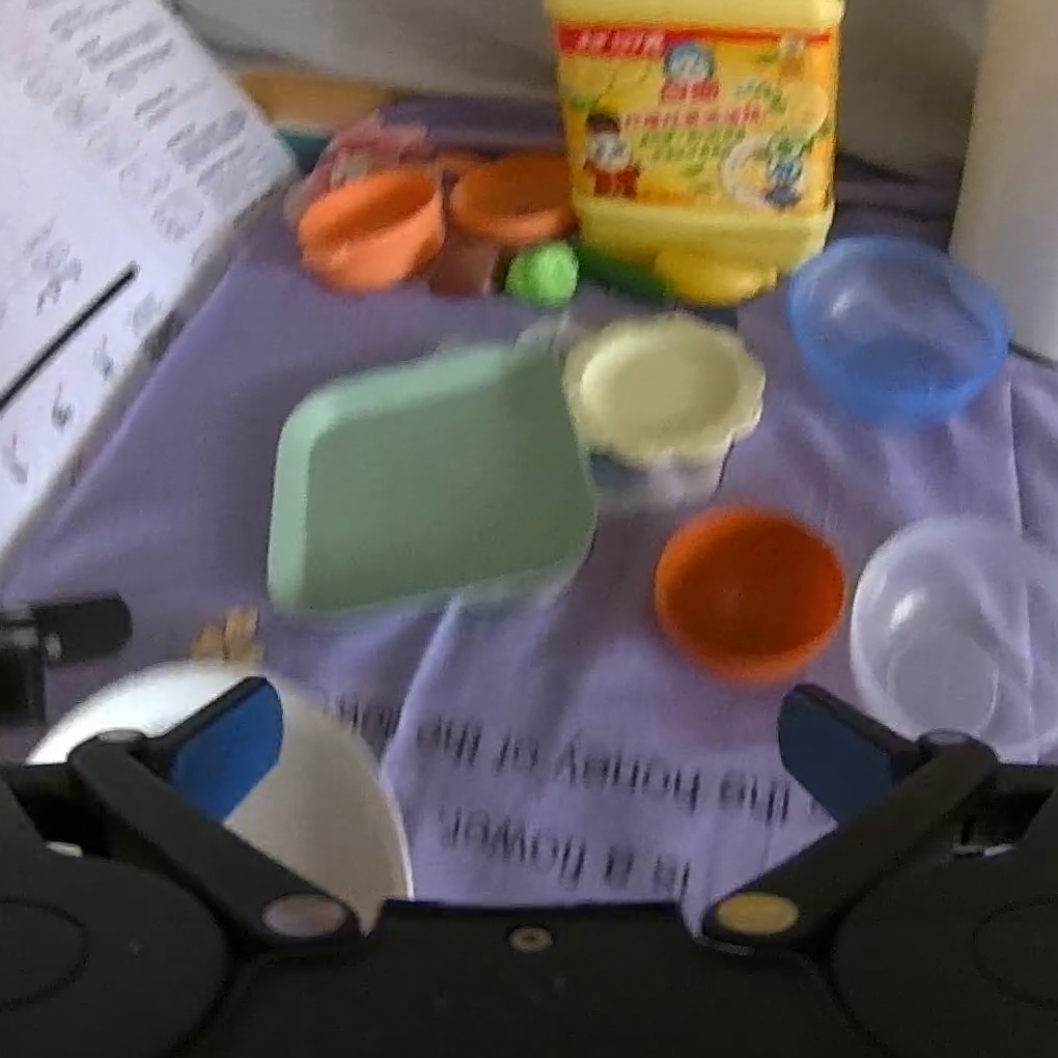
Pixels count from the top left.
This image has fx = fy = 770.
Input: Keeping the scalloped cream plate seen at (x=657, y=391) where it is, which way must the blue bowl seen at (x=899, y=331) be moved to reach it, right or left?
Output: Left.
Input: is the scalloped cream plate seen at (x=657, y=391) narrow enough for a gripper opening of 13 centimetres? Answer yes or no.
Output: Yes.
